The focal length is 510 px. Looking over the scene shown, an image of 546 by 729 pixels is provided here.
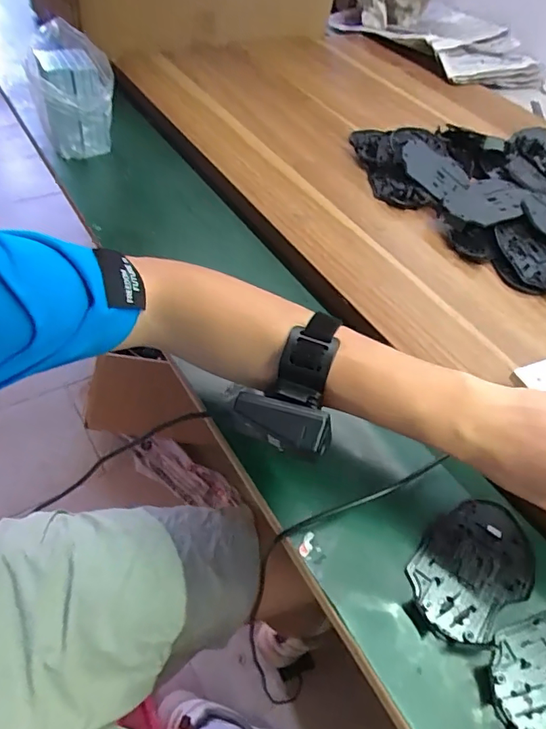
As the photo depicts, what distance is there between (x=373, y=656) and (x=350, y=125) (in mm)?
700

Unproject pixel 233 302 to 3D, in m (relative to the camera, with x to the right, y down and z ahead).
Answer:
(-0.029, -0.046, 0.380)

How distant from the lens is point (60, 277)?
1.087 ft

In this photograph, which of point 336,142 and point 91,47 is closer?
point 91,47

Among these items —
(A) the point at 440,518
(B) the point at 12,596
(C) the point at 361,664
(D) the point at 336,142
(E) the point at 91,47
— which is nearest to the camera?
(C) the point at 361,664

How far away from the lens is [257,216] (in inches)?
24.07

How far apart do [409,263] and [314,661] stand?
75.7 centimetres

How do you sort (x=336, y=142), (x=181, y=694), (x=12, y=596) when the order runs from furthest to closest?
(x=181, y=694), (x=336, y=142), (x=12, y=596)

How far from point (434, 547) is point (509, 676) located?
0.293 feet

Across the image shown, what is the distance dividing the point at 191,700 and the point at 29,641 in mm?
512

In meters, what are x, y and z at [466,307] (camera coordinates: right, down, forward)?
(0.201, -0.059, 0.537)

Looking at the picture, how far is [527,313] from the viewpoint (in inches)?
21.32

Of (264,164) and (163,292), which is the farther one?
(264,164)

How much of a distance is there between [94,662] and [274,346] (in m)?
0.351

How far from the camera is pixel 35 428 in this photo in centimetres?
126.8

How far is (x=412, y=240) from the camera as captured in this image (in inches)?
23.66

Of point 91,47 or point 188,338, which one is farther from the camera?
point 91,47

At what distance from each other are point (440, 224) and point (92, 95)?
1.548ft

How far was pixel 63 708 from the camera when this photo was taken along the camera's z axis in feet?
1.448

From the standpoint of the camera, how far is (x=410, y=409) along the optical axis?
34.8 cm

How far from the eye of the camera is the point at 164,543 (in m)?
0.500

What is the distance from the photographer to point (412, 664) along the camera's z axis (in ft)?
1.111

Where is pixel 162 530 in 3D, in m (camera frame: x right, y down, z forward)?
(-0.111, 0.167, 0.508)
